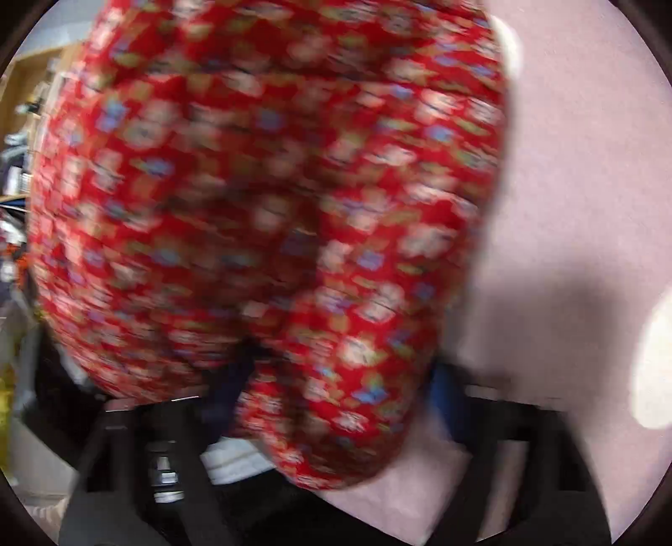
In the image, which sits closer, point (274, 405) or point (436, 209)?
point (436, 209)

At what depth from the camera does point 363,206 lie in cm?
8.3

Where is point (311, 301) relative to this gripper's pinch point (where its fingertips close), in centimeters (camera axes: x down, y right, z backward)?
(-2.6, -1.1, 2.6)

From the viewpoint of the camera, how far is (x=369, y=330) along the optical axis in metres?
0.081

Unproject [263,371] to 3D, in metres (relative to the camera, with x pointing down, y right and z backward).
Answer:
(0.048, -0.037, -0.122)

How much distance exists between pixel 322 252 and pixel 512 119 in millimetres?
94

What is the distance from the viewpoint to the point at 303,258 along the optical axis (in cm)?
9.5

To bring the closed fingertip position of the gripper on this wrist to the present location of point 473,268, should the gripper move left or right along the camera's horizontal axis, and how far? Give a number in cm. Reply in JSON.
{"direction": "right", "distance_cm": 5.3}

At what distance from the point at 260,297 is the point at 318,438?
0.218 ft

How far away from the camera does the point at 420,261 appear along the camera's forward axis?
7.4 centimetres

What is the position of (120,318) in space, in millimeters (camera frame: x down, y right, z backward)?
(17, -86, -76)

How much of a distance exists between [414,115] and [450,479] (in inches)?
6.63

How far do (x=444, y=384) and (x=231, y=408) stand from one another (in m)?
0.082

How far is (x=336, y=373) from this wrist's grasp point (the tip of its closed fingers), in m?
0.039

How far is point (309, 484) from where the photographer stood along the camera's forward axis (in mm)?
100

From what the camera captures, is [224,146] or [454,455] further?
[454,455]

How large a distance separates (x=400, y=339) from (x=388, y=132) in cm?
6.8

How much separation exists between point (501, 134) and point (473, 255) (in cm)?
4.9

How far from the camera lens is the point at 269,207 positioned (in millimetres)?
80

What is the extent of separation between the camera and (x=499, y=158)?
0.247ft

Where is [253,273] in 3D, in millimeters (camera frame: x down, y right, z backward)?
(-1, -29, -90)

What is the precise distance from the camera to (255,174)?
0.072 metres

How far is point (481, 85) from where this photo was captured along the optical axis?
6.2cm

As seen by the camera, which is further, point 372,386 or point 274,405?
point 274,405

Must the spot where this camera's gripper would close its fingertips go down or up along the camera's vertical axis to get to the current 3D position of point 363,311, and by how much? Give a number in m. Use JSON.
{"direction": "up", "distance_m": 0.025}
